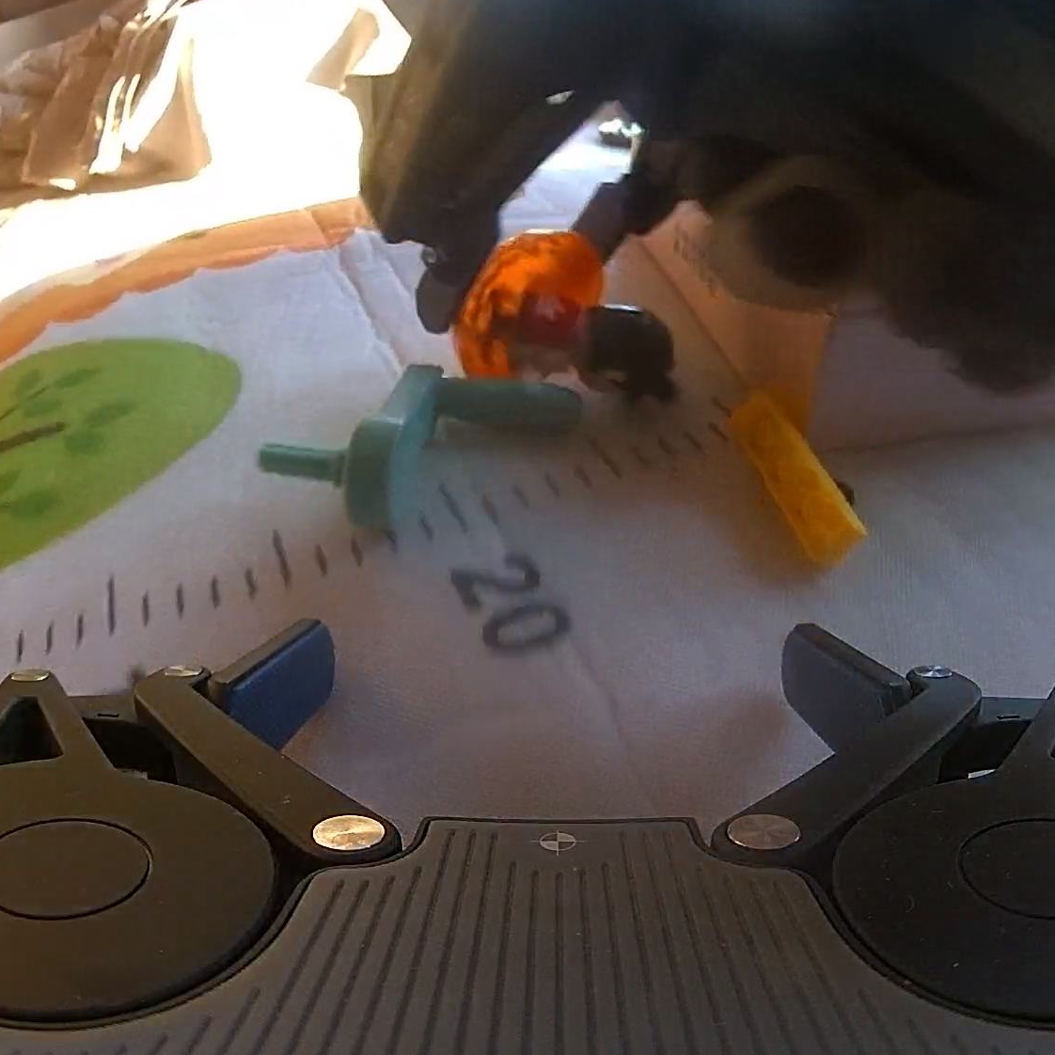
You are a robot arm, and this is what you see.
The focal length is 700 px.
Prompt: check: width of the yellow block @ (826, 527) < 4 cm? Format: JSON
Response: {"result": true}

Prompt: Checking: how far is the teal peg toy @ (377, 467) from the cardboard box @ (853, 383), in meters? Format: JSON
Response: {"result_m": 0.145}

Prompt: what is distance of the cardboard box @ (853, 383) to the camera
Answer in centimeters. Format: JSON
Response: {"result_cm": 20.7}

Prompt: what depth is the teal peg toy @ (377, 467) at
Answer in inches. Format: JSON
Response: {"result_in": 6.9}

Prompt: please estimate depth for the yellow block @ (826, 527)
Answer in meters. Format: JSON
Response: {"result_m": 0.180}

